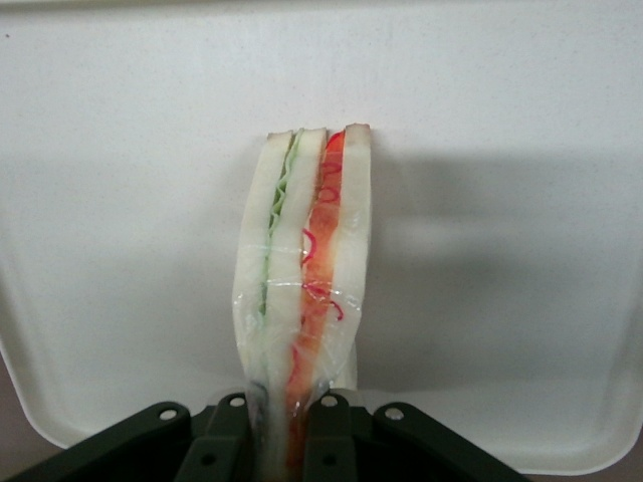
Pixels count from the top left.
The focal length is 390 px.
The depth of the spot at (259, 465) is 0.109 m.
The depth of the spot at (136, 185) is 0.203 m.
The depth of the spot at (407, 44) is 0.171 m.
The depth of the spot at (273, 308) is 0.127 m.
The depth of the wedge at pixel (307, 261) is 0.135 m.
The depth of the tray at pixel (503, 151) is 0.184 m.
